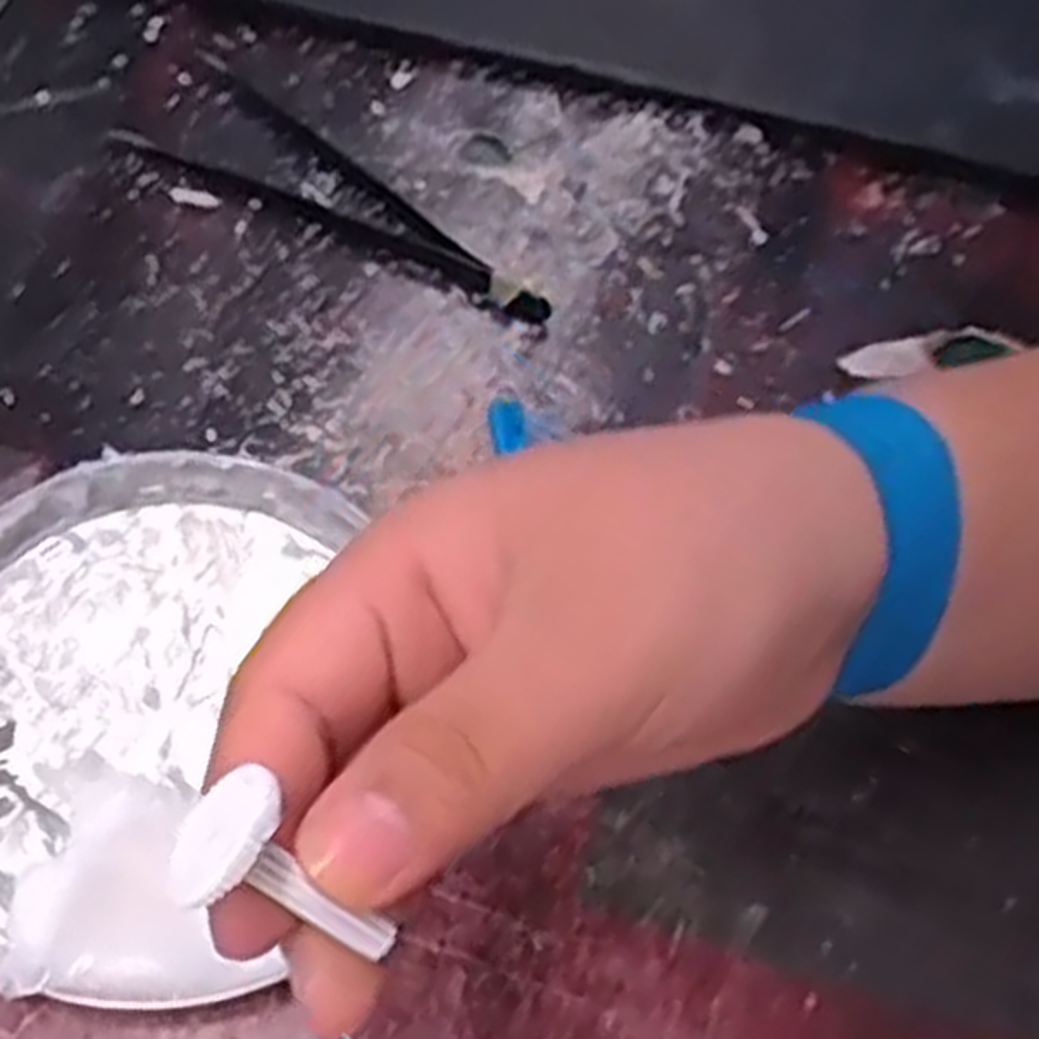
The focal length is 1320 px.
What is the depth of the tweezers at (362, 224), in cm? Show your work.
Edge pixels: (127, 132), (542, 328)
True size parallel to the image plane: about 12.5 cm
Size in the image = sqrt((542 - 127)^2 + (328 - 132)^2) = 459 px
Distance = focal length * true size / size in the image = 1320 * 12.5 / 459 = 35.9 cm
